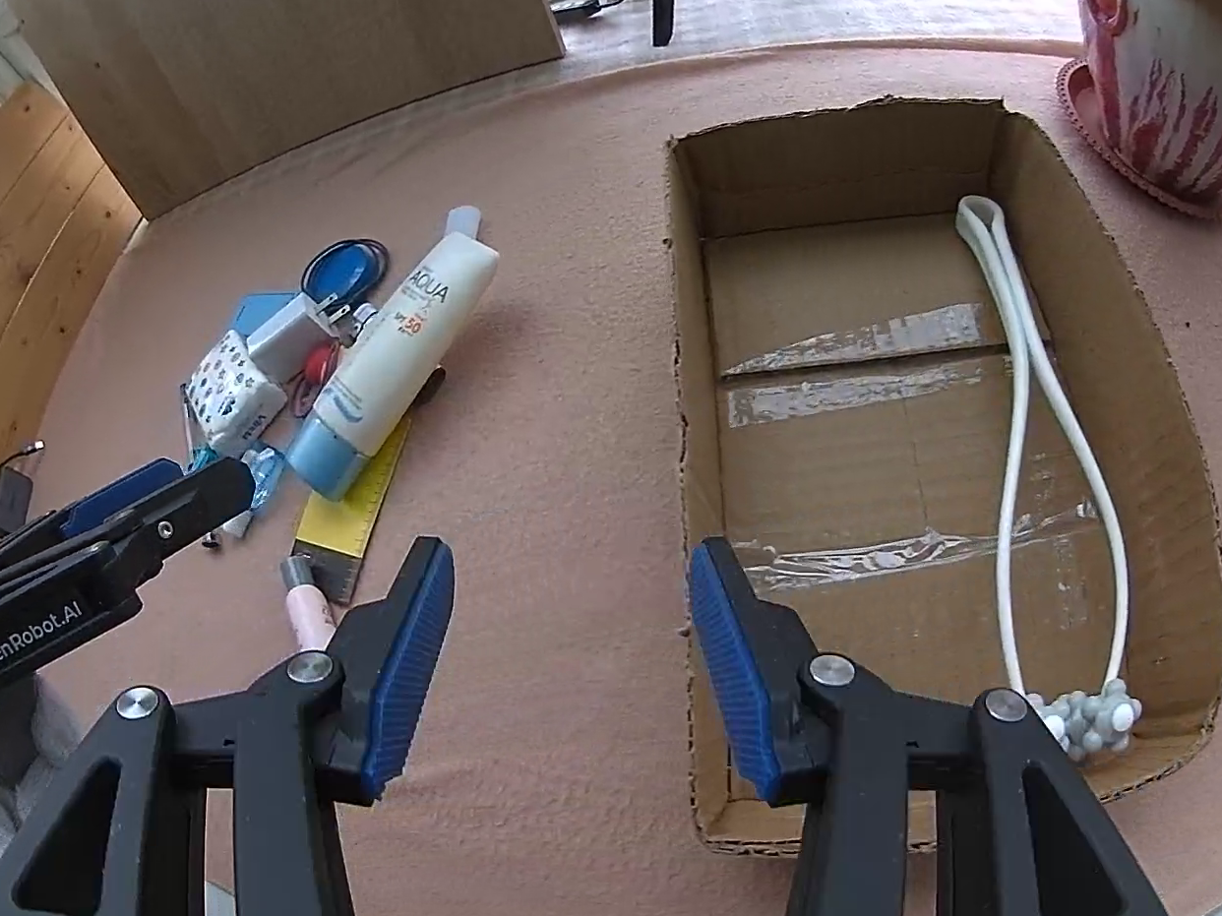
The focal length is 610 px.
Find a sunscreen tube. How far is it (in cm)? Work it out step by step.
Location: (382, 372)
Opposite edges: (307, 483), (473, 238)
Span in pixels = sqrt((473 - 307)^2 + (483 - 238)^2) = 296 px
Real span ≈ 14.2 cm
Distance = focal length * real span / span in pixels = 610 * 14.2 / 296 = 29.3 cm
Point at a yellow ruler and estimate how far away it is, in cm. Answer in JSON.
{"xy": [333, 531], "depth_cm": 27.8}
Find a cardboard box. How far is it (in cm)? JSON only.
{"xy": [841, 354], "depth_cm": 23.0}
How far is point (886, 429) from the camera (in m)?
0.21
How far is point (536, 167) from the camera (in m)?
0.36
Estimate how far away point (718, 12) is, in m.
0.40
